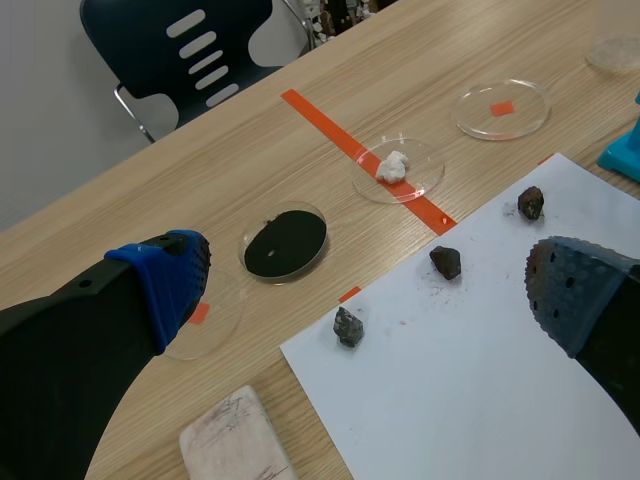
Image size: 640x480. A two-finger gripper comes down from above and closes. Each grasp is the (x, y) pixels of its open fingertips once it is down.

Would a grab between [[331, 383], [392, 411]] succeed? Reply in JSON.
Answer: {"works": false, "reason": "misses"}

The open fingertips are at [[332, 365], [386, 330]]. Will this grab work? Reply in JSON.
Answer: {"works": false, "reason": "slips"}

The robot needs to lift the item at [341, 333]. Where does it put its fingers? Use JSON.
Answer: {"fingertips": [[325, 344], [373, 319]]}

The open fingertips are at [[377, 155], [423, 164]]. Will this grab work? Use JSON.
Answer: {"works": true}

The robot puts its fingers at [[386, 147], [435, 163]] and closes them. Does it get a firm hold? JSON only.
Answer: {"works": false, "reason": "slips"}

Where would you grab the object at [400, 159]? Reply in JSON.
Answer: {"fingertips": [[374, 165], [416, 176]]}

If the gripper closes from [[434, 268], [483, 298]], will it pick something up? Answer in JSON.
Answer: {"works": false, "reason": "finger_hits_object"}

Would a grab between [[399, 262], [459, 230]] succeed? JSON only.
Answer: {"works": false, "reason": "slips"}

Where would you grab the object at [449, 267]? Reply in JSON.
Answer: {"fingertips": [[427, 278], [465, 250]]}

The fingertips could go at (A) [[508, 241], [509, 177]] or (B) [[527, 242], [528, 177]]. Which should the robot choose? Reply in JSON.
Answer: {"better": "B", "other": "slips"}

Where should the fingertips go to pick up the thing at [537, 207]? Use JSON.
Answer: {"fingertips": [[504, 201], [556, 214]]}

